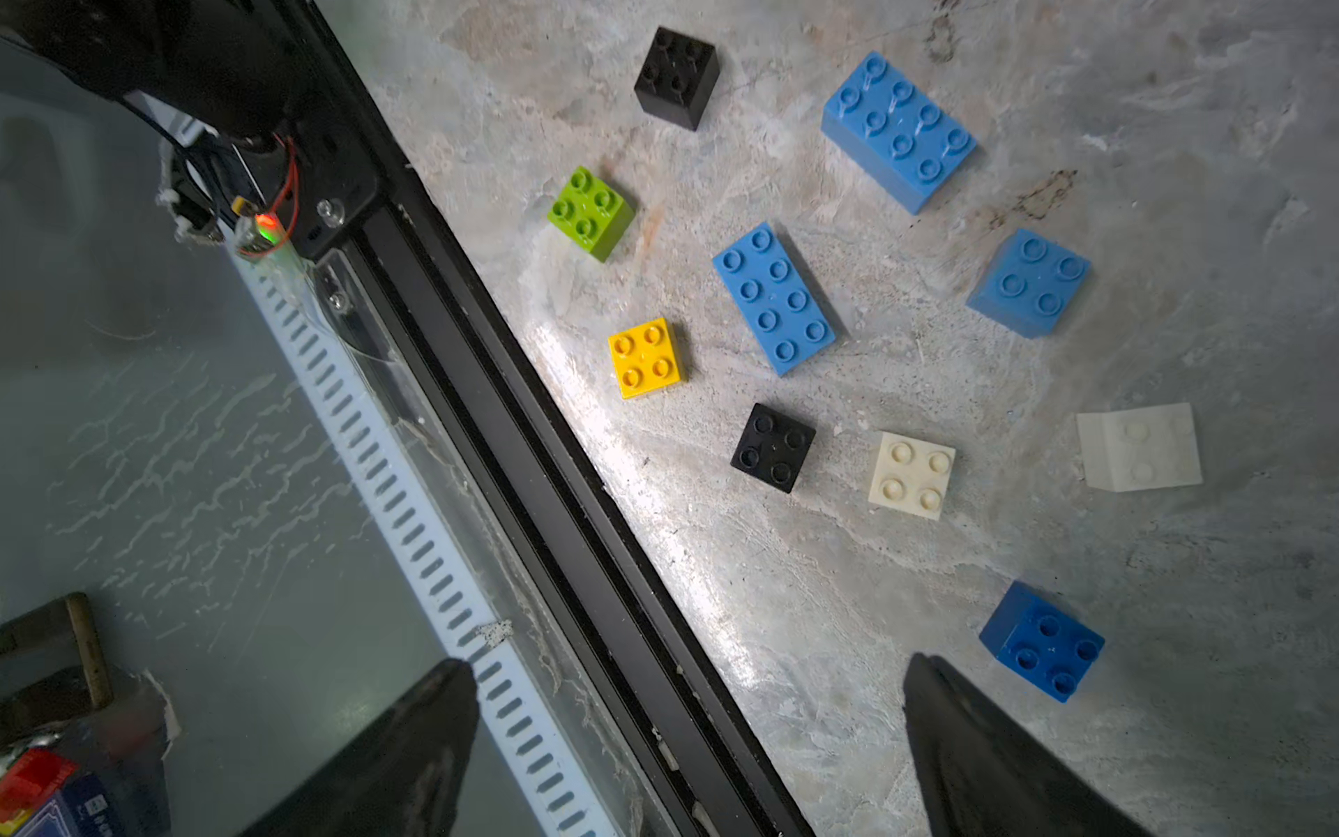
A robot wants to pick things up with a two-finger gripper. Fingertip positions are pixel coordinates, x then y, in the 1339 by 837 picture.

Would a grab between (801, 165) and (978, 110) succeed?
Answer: Yes

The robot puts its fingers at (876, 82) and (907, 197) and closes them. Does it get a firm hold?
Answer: No

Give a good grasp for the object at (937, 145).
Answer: [[850, 187], [935, 91]]

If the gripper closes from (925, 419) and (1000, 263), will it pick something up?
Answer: No

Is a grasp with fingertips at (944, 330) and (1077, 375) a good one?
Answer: No

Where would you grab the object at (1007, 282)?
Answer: [[960, 259], [1077, 317]]

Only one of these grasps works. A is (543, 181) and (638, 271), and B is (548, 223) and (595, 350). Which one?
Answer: A

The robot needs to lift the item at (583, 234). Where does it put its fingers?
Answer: [[561, 182], [631, 250]]

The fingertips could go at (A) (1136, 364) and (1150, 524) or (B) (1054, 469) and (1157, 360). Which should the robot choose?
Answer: A

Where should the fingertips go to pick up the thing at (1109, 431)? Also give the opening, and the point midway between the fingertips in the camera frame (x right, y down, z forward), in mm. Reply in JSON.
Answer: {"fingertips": [[1086, 499], [1196, 395]], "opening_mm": 61, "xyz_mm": [204, 15, 209]}

